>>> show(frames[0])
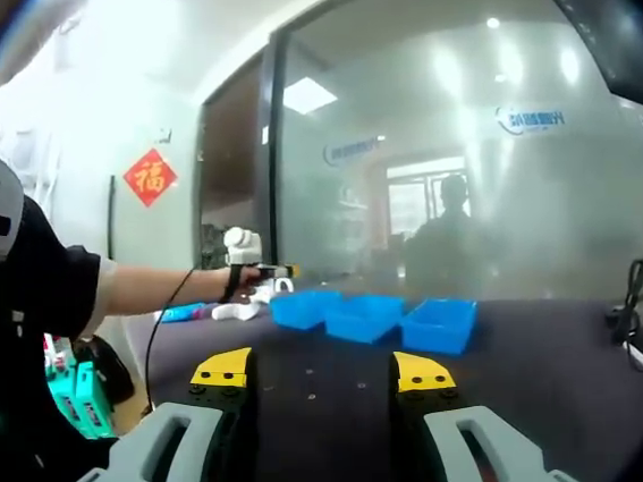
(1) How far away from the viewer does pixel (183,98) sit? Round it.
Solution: Roughly 1.52 meters
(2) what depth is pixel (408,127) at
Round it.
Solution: Roughly 0.69 meters
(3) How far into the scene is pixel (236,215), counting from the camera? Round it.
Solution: Roughly 1.42 meters
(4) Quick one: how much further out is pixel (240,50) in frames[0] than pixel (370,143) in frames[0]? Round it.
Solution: Roughly 0.55 meters
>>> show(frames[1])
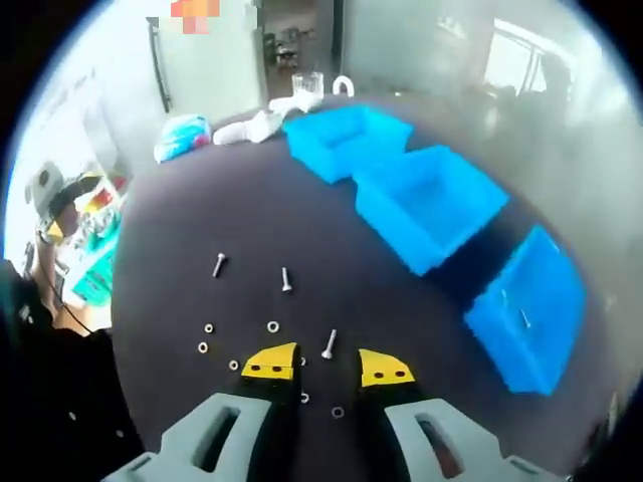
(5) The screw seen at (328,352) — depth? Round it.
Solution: Roughly 0.15 meters
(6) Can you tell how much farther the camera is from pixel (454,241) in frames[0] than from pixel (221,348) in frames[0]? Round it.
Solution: Roughly 0.22 meters
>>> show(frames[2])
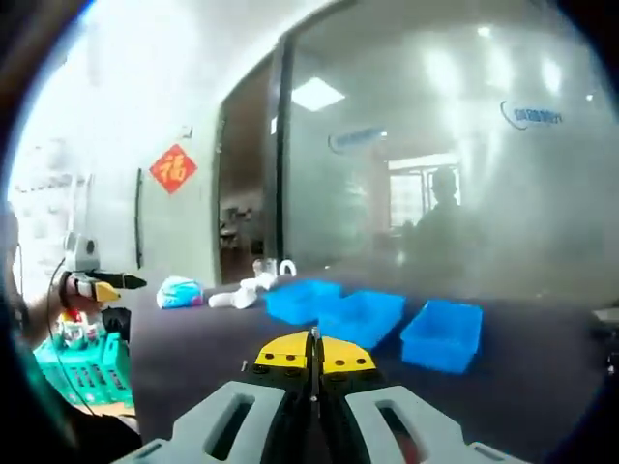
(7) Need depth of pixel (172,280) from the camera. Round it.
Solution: Roughly 0.47 meters
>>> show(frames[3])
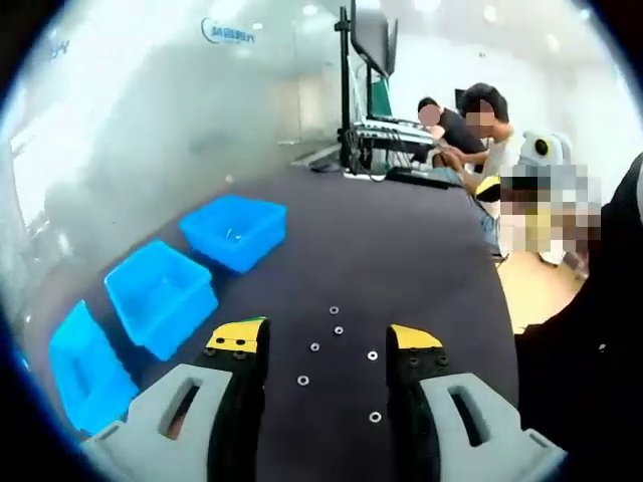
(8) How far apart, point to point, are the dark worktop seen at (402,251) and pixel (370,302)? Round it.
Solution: Roughly 0.11 meters
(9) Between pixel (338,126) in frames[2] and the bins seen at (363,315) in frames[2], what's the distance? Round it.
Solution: Roughly 0.67 meters
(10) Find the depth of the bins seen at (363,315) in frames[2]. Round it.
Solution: Roughly 0.44 meters
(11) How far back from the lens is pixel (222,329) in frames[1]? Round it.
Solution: Roughly 0.16 meters
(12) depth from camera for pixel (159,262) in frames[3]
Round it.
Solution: Roughly 0.24 meters
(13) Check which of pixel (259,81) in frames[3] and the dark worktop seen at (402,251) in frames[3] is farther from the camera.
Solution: Pixel (259,81) in frames[3]
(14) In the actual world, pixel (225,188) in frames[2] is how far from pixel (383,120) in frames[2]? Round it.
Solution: Roughly 1.36 meters
